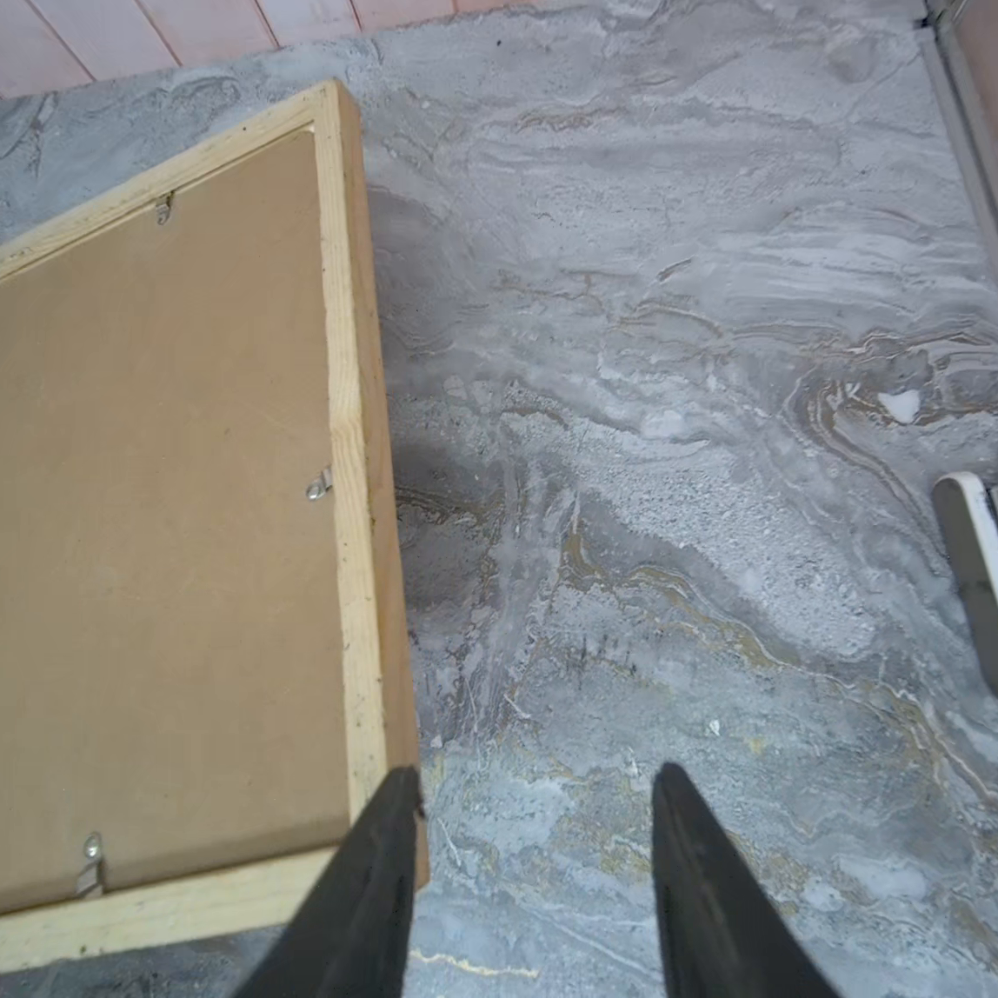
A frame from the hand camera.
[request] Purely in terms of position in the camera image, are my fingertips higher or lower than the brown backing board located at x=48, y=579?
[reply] lower
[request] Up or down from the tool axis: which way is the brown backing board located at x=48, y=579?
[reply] down
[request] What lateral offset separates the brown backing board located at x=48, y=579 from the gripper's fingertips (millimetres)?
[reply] 206 mm to the left
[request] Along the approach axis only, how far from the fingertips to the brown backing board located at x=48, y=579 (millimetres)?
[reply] 145 mm
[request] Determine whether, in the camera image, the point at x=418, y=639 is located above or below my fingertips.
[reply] above
